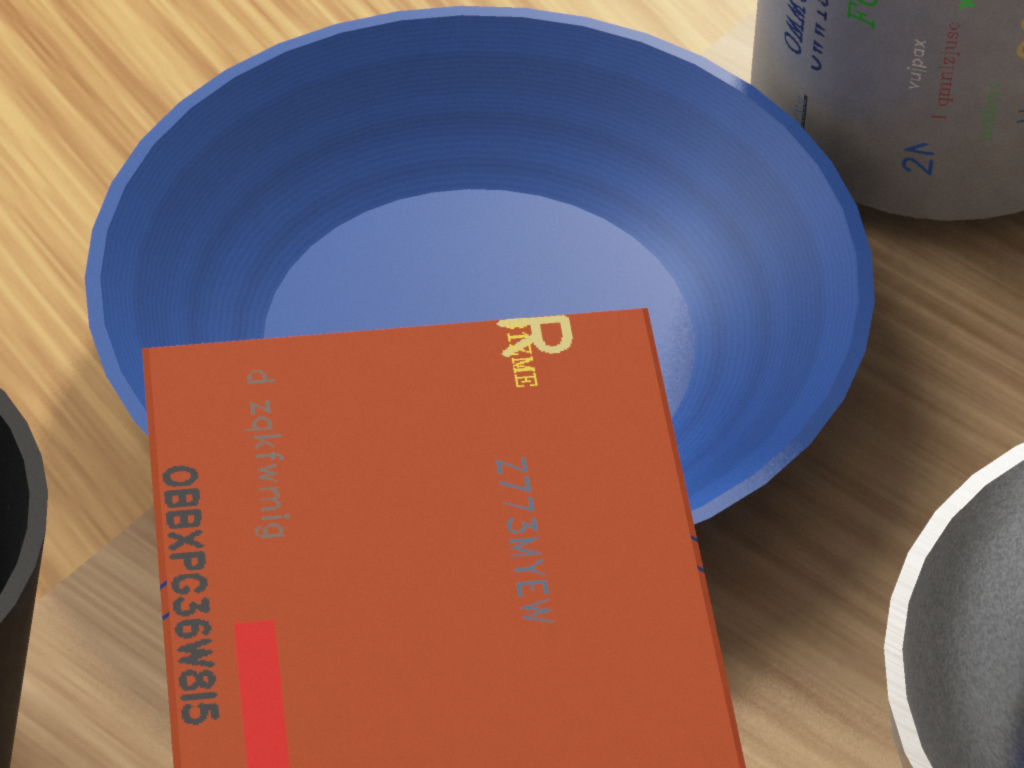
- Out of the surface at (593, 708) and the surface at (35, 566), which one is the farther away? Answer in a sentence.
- Depth comparison of the surface at (593, 708) and the surface at (35, 566): the farther is the surface at (35, 566).
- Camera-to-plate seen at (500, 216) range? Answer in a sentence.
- The z-distance from the camera to the plate seen at (500, 216) is 706mm.
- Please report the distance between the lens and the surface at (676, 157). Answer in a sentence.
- Measured from the camera, the surface at (676, 157) is 705mm away.
